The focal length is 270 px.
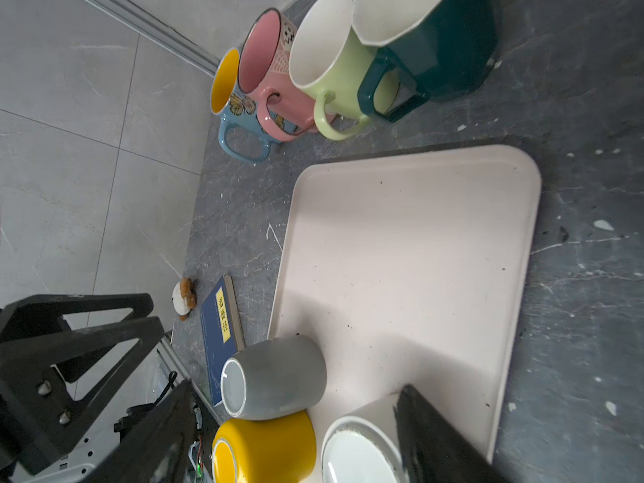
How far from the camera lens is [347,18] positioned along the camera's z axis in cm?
26.2

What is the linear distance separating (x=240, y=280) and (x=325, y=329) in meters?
0.215

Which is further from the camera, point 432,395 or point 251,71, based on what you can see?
point 251,71

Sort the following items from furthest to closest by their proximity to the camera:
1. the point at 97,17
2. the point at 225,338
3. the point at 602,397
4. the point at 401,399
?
1. the point at 97,17
2. the point at 225,338
3. the point at 602,397
4. the point at 401,399

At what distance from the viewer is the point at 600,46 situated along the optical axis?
206 mm

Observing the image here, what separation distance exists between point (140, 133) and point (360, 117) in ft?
1.994

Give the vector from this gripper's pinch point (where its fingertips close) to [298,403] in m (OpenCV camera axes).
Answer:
(-0.019, 0.118, 0.207)

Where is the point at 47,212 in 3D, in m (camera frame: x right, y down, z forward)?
(-0.591, -0.058, 0.531)

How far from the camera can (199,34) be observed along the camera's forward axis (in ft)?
2.124

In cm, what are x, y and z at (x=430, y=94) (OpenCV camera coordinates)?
(9.4, -12.1, 24.9)

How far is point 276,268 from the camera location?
0.417m

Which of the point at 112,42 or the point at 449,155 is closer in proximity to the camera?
the point at 449,155

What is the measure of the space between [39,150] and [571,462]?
87.0 centimetres

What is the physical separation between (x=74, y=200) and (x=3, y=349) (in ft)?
1.977

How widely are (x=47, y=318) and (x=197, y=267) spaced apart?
44.8 cm

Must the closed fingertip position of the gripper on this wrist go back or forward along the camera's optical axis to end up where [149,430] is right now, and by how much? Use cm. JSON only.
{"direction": "back", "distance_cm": 2.7}

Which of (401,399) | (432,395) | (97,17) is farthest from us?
(97,17)

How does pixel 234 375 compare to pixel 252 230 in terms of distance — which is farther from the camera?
pixel 252 230

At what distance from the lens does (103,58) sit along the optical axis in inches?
22.44

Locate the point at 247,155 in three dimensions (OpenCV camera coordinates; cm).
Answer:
(-14.8, -15.8, 52.3)

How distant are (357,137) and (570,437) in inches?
12.03

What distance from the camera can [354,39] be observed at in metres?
0.235

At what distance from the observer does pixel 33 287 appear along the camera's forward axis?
52.8 cm

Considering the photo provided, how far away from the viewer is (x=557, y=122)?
8.48 inches

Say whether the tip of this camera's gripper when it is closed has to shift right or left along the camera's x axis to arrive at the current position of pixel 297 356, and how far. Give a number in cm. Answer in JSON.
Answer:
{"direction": "left", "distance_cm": 2.2}

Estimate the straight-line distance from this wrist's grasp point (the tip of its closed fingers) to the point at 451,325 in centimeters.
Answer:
18.8

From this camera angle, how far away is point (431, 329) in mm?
251
